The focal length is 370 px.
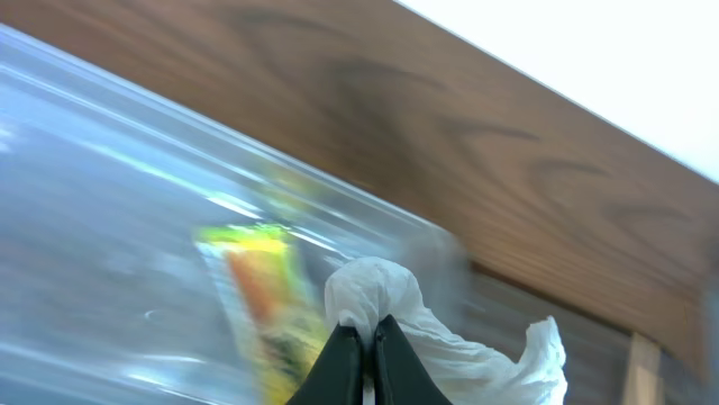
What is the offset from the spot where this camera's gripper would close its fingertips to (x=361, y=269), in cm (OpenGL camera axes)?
(0.1, 1.5, -0.9)

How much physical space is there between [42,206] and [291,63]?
18.8 centimetres

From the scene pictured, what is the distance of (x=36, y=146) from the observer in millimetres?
211

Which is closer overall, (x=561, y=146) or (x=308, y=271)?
(x=308, y=271)

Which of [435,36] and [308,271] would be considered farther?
[435,36]

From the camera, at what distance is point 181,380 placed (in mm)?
209

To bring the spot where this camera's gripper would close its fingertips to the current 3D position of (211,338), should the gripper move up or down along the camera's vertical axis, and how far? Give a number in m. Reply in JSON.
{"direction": "down", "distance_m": 0.048}

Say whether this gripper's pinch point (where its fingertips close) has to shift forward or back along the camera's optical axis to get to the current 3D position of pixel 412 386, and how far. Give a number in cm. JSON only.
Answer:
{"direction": "back", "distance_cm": 3.7}

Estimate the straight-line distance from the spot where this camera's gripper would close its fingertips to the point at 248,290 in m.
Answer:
0.155

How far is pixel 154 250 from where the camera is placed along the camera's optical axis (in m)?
0.222

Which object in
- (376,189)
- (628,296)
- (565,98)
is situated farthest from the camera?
(565,98)

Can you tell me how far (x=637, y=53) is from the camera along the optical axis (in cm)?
29.9

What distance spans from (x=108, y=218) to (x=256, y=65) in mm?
147

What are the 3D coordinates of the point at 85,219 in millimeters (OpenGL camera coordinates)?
(-163, -10, -213)

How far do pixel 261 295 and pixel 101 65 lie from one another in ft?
0.611

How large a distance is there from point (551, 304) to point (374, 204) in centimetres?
17.7

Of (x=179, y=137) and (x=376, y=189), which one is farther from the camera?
(x=376, y=189)

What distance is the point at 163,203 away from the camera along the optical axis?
230 millimetres

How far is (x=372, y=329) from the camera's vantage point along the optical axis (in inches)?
3.51

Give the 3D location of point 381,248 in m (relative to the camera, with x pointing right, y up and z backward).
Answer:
(0.014, -0.033, -0.270)

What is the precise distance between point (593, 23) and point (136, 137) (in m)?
0.349

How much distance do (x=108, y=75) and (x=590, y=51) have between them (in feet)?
1.229

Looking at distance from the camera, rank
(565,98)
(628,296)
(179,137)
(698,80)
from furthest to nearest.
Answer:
(565,98) → (628,296) → (698,80) → (179,137)

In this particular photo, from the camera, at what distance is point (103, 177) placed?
221 millimetres

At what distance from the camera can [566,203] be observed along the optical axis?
345 millimetres

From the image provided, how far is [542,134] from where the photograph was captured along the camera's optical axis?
1.165ft

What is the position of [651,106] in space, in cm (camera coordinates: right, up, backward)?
(27.5, 9.2, -34.4)
